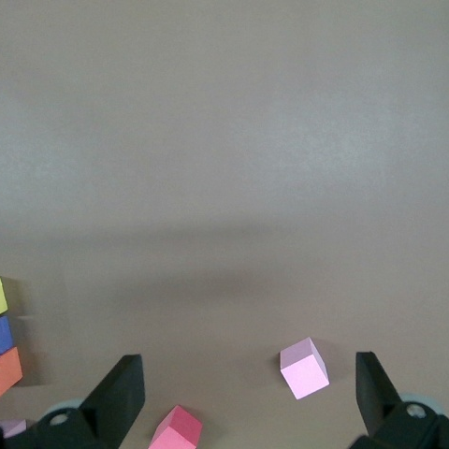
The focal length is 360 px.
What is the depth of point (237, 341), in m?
0.64
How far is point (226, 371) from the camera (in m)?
0.65
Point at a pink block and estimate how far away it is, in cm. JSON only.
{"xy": [302, 365], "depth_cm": 57.9}
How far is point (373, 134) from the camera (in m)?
0.59
